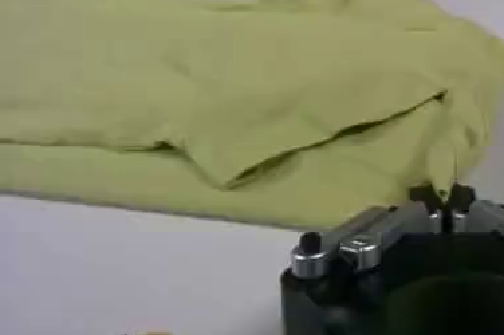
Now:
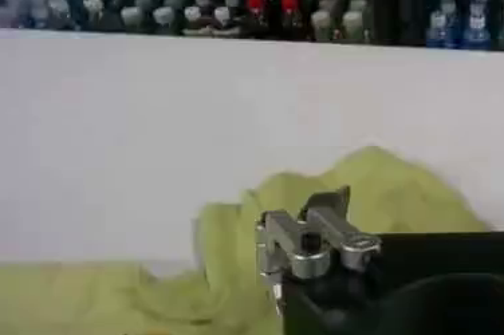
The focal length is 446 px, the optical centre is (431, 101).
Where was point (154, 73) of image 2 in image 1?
out of view
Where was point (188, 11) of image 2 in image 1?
out of view
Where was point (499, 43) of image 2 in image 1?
hidden
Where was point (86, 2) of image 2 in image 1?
out of view
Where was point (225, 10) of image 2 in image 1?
out of view
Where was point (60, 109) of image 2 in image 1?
out of view
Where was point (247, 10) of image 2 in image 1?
out of view
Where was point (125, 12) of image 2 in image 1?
out of view
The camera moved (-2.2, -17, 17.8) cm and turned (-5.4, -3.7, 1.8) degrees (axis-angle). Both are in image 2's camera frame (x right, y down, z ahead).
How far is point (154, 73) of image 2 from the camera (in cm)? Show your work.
Match in image 1: out of view, so can't triangulate
Depth by eye ≈ 36.8 cm
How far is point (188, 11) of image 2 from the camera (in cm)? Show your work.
Match in image 1: out of view, so can't triangulate
Depth by eye ≈ 96.8 cm
